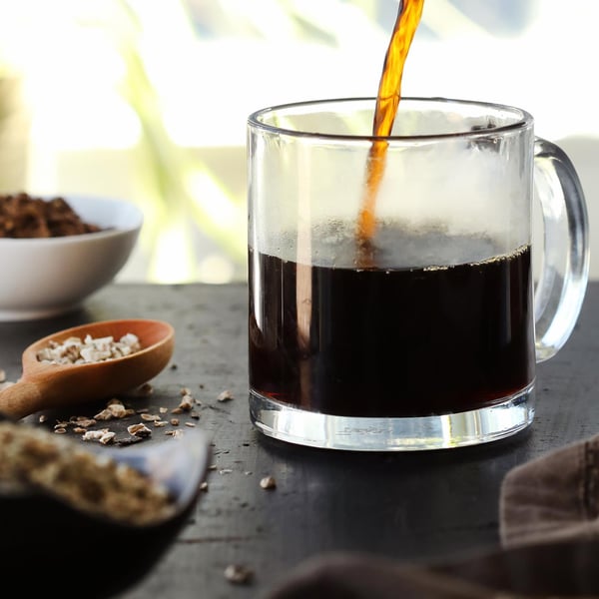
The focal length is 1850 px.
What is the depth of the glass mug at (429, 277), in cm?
49.2
